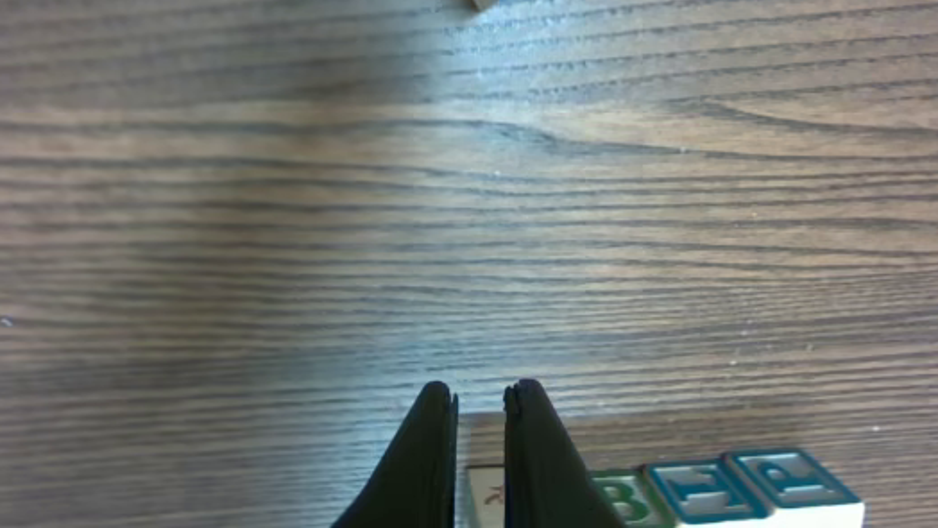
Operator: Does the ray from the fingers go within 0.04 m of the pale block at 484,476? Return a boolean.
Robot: false
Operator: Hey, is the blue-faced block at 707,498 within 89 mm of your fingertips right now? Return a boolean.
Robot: false
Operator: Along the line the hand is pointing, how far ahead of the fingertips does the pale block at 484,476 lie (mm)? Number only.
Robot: 60
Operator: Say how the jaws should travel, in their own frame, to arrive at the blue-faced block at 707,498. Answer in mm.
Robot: right 75, down 91, forward 53
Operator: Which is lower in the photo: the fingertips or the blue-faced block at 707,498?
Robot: the blue-faced block at 707,498
